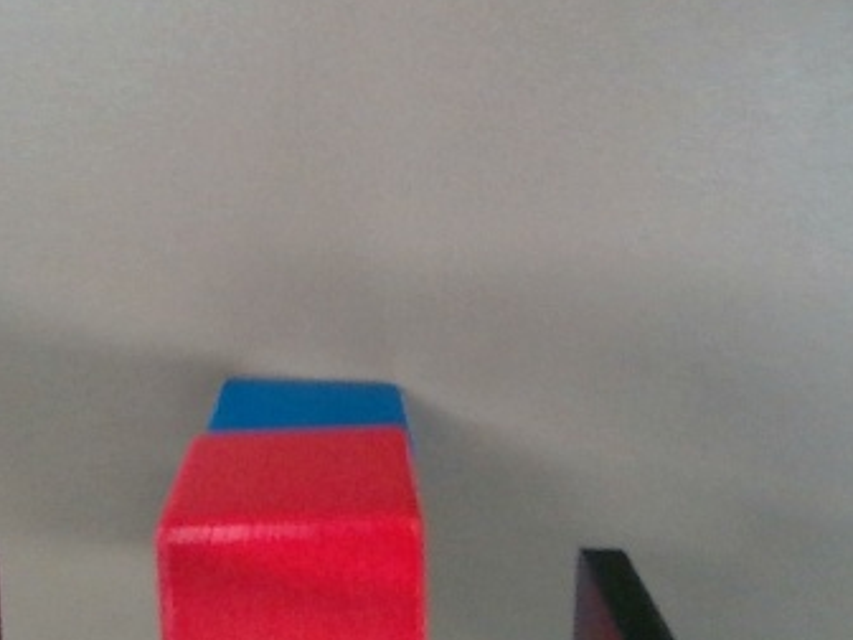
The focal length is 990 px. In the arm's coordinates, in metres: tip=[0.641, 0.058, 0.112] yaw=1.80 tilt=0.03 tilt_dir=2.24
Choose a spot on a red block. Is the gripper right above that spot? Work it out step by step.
Red block: pixel (290, 529)
Spot straight below the gripper: (301, 499)
Offset right in the image ≈ -0.002 m
Offset up in the image ≈ -0.003 m
Image right, in the arm's axes = (cos(yaw), sin(yaw)) = (cos(1.80), sin(1.80)) = (-0.227, 0.974)
Image up, in the arm's axes = (-sin(yaw), cos(yaw)) = (-0.974, -0.227)
Move = offset right * image right + offset up * image up = -0.002 * (-0.227, 0.974) + (-0.003) * (-0.974, -0.227) = (0.003, -0.001) m
New position = tip + move = (0.641, 0.058) + (0.003, -0.001) = (0.644, 0.057) m
Length of the move = sqrt(0.003^2 + (-0.001)^2) = 0.003 m
Lined up (within 0.02 m)? 0.003 < 0.02, so yes
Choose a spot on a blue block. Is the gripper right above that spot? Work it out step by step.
Blue block: pixel (250, 402)
Spot straight below the gripper: (301, 499)
Offset right in the image ≈ -0.015 m
Offset up in the image ≈ 0.001 m
Image right, in the arm's axes = (cos(yaw), sin(yaw)) = (cos(1.80), sin(1.80)) = (-0.227, 0.974)
Image up, in the arm's axes = (-sin(yaw), cos(yaw)) = (-0.974, -0.227)
Move = offset right * image right + offset up * image up = -0.015 * (-0.227, 0.974) + 0.001 * (-0.974, -0.227) = (0.002, -0.015) m
New position = tip + move = (0.641, 0.058) + (0.002, -0.015) = (0.643, 0.043) m
Length of the move = sqrt(0.002^2 + (-0.015)^2) = 0.015 m
Lined up (within 0.02 m)? 0.015 < 0.02, so yes
